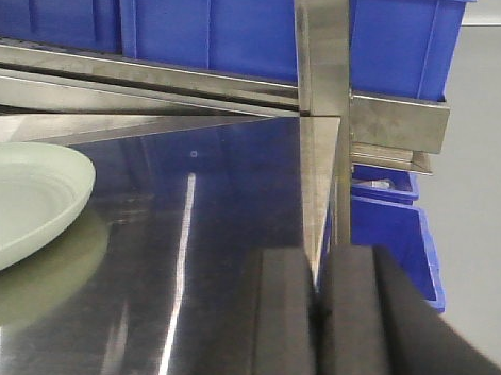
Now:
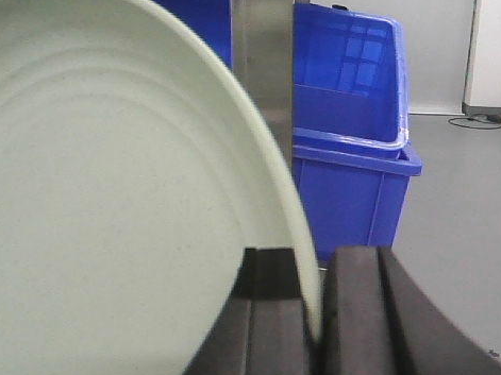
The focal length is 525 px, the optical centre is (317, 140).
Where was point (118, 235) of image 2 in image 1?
out of view
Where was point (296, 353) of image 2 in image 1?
on the gripper
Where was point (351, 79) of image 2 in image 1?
out of view
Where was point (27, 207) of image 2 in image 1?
out of view
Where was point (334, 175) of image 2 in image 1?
[388, 6]
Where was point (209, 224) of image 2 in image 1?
out of view
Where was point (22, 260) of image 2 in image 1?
out of view
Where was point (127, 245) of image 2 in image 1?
out of view
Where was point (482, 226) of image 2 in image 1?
out of view
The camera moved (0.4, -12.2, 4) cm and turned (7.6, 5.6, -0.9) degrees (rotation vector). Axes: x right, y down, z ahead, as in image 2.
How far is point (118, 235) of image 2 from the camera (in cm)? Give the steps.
Same point in image 1: out of view, so can't triangulate
Depth by eye ≈ 17.1 cm
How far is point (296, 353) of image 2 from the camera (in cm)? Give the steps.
Same point in image 1: it moves with the camera, so can't triangulate
Depth by eye ≈ 8.1 cm
